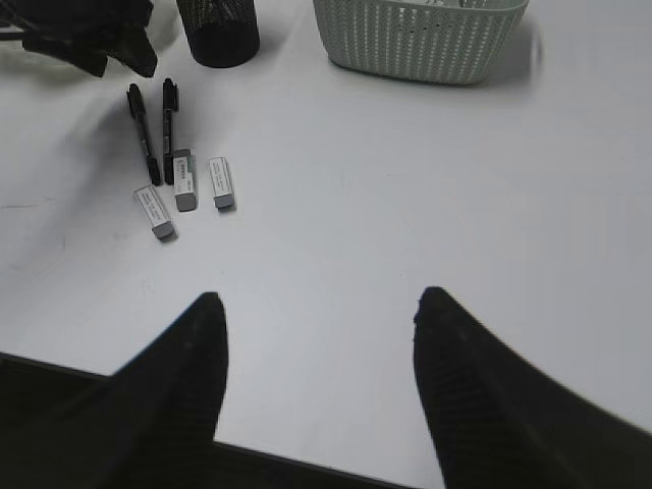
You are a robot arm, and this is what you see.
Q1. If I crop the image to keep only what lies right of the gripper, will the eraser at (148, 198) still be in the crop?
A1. No.

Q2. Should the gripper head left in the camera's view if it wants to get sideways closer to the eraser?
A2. Yes.

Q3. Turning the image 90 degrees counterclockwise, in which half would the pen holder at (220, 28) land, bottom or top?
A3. Bottom.

